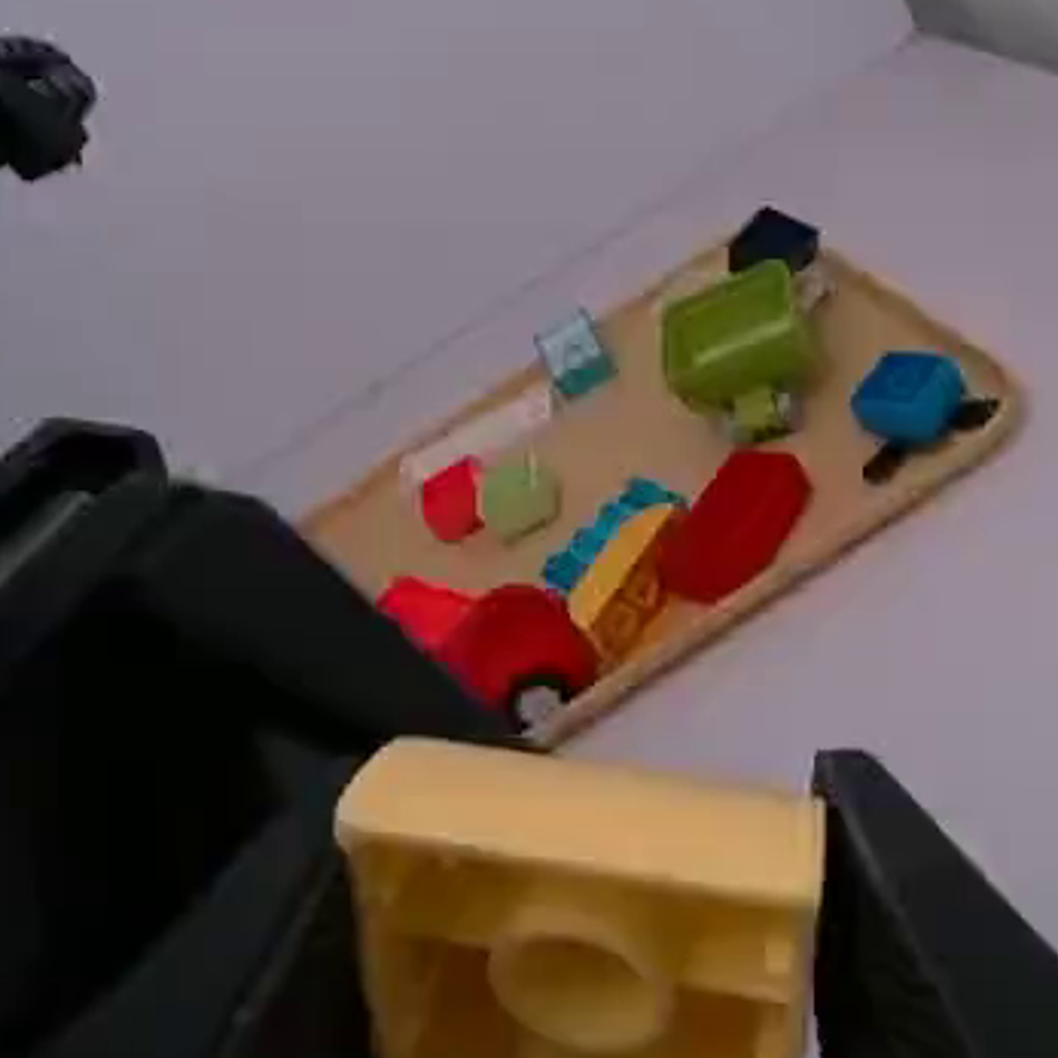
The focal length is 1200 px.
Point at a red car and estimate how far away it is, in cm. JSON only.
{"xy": [516, 650], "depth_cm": 45.4}
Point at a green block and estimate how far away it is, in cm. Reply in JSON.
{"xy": [516, 489], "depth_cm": 56.6}
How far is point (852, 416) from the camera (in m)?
0.510
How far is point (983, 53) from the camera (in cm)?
72.9
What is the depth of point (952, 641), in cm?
39.5
